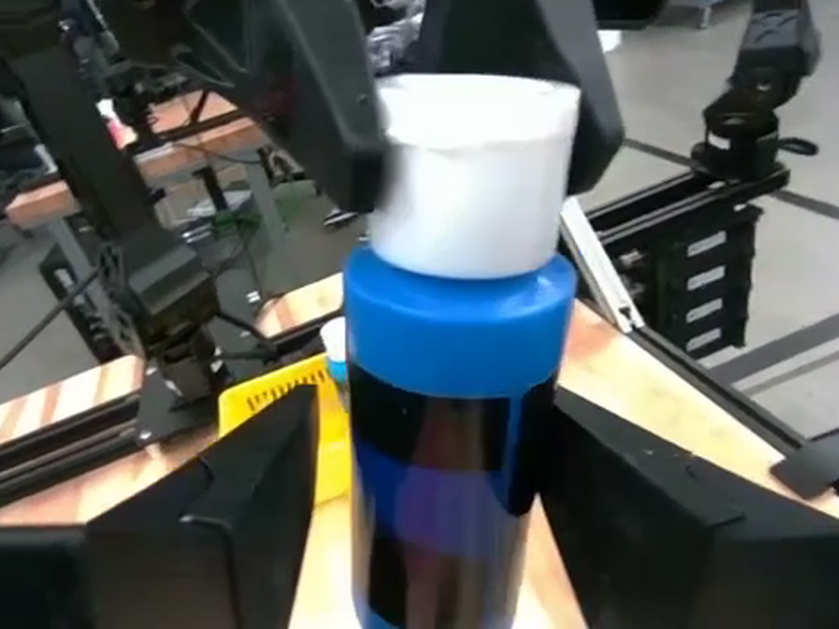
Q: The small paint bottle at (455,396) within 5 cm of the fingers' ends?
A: yes
